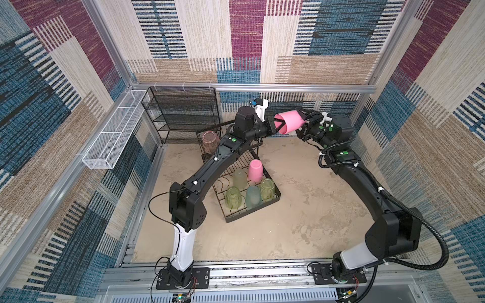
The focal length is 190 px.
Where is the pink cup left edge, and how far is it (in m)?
(256, 166), 0.945 m
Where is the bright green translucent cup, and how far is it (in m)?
(267, 187), 0.893 m
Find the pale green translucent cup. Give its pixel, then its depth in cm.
(240, 175), 92.7 cm
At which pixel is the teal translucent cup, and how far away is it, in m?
(253, 195), 0.855 m
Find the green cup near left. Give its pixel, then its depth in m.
(233, 198), 0.886 m
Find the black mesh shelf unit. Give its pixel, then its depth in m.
(174, 112), 1.114 m
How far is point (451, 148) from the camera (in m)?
0.613
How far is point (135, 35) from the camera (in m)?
0.793
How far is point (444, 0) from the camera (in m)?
0.626
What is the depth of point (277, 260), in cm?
81.3
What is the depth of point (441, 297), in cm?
67.3
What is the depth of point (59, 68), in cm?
59.0
